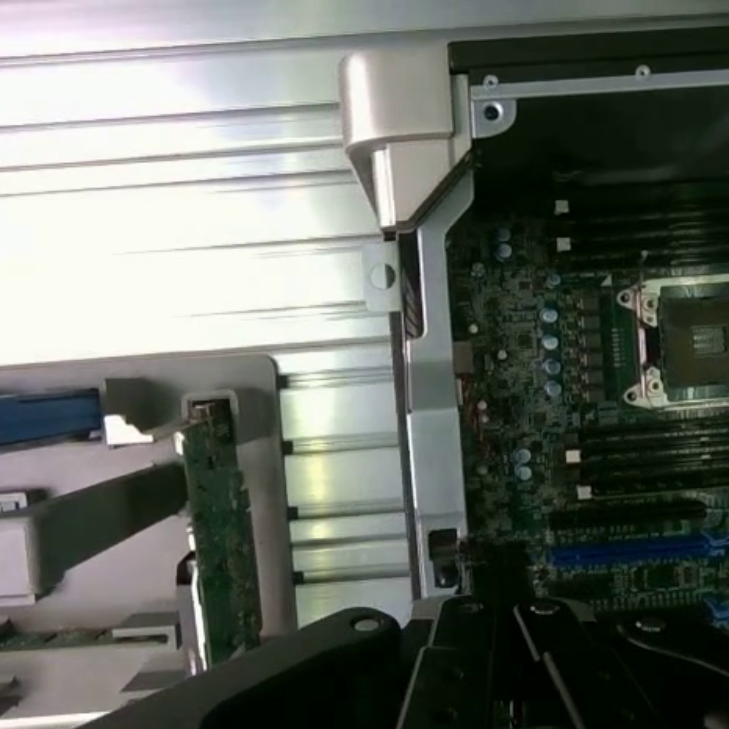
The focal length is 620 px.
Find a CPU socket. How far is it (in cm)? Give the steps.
Pixel: (707, 329)
Edge pixels: (697, 277), (705, 400)
Size in the image = sqrt((705 - 697)^2 + (400 - 277)^2) = 123 px
Real size: about 7.0 cm
Depth = focal length * real size / size in the image = 620 * 7.0 / 123 = 35.3 cm
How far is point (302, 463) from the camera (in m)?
0.368
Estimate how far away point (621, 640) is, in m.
0.102
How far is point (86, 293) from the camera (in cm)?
36.5
